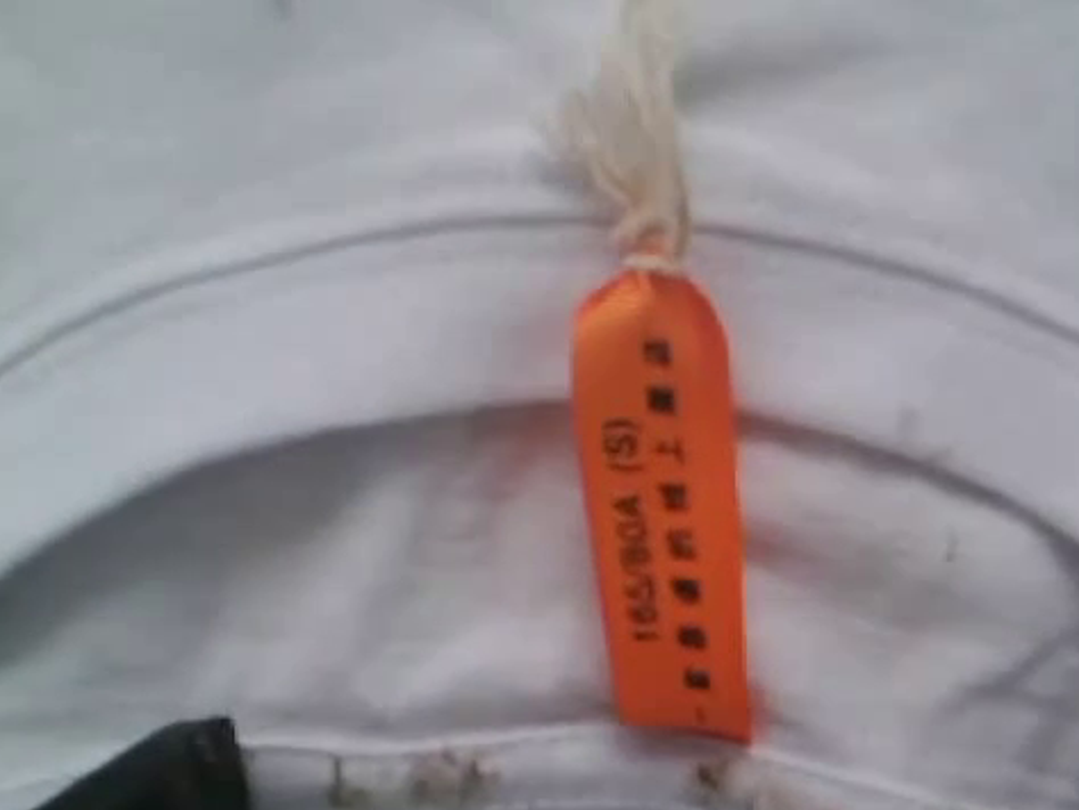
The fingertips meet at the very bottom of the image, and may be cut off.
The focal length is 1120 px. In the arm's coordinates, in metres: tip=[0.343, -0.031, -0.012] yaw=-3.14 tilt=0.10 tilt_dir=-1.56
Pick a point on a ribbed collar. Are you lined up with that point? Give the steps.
Ribbed collar: at (697, 795)
Where the gripper would land: (684, 779)
Offset right in the image ≈ 0.002 m
Offset up in the image ≈ -0.002 m
Image right, in the arm's axes = (cos(yaw), sin(yaw)) = (cos(-3.14), sin(-3.14)) = (-1.000, -0.002)
Image up, in the arm's axes = (-sin(yaw), cos(yaw)) = (0.002, -1.000)
Move = offset right * image right + offset up * image up = 0.002 * (-1.000, -0.002) + (-0.002) * (0.002, -1.000) = (-0.002, 0.002) m
Goal = tip + move = (0.343, -0.031) + (-0.002, 0.002) = (0.341, -0.029) m
Length of the move = sqrt((-0.002)^2 + 0.002^2) = 0.003 m
Lined up (within 0.02 m)? 0.003 < 0.02, so yes
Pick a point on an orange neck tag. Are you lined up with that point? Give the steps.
Orange neck tag: at (668, 506)
Where the gripper would land: (684, 779)
Offset right in the image ≈ -0.001 m
Offset up in the image ≈ 0.032 m
Image right, in the arm's axes = (cos(yaw), sin(yaw)) = (cos(-3.14), sin(-3.14)) = (-1.000, -0.002)
Image up, in the arm's axes = (-sin(yaw), cos(yaw)) = (0.002, -1.000)
Move = offset right * image right + offset up * image up = -0.001 * (-1.000, -0.002) + 0.032 * (0.002, -1.000) = (0.001, -0.032) m
Goal = tip + move = (0.343, -0.031) + (0.001, -0.032) = (0.344, -0.063) m
Length of the move = sqrt(0.001^2 + (-0.032)^2) = 0.032 m
Lined up (within 0.02 m)? 0.032 >= 0.02, so no
